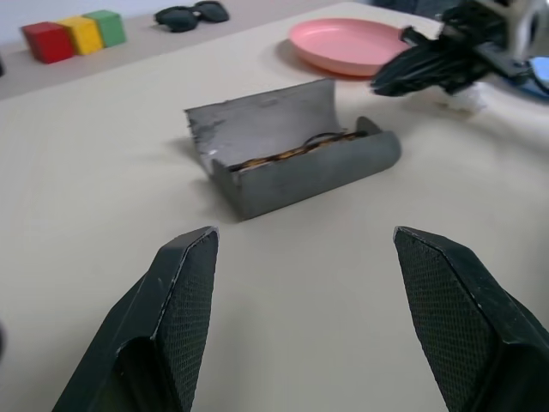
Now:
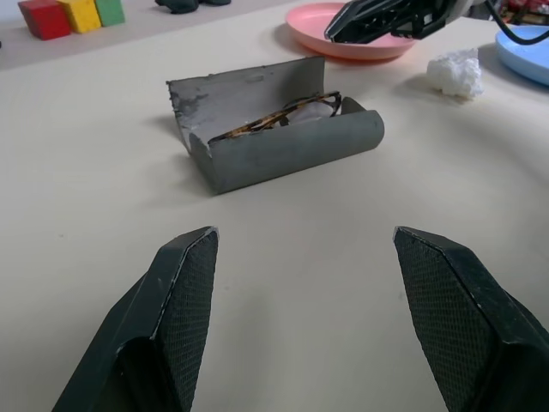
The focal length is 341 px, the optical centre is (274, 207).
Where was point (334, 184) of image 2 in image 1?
[358, 206]
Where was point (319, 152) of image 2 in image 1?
[340, 174]
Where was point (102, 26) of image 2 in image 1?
[104, 47]
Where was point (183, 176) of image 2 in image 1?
[207, 202]
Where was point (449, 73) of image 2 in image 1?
hidden
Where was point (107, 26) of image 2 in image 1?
[109, 46]
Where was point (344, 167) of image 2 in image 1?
[364, 188]
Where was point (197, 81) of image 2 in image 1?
[215, 106]
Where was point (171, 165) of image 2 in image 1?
[193, 190]
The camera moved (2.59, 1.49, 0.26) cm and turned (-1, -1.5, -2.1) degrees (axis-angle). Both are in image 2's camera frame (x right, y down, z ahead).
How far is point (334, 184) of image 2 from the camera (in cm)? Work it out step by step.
Match in image 1: (358, 206)
Lens distortion: small
With the camera's turn undone = (358, 206) rotated by (1, 1.5, 2.1) degrees = (368, 203)
Parallax in x = 368 - 334 = 34 px
Pixels from centre = 368 - 274 = 94 px
Depth = (focal length * move right - pixels from centre * move ahead) / parallax = (341 * 2.59 - 94 * 0.26) / 34 = (883.19 - 24.44) / 34 = 858.75 / 34 = 25.3 cm
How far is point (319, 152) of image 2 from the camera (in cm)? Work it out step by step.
Match in image 1: (340, 174)
Lens distortion: small
With the camera's turn undone = (340, 174) rotated by (1, 1.5, 2.1) degrees = (351, 170)
Parallax in x = 351 - 319 = 32 px
Pixels from centre = 351 - 274 = 77 px
Depth = (focal length * move right - pixels from centre * move ahead) / parallax = (341 * 2.59 - 77 * 0.26) / 32 = (883.19 - 20.02) / 32 = 863.17 / 32 = 27.0 cm
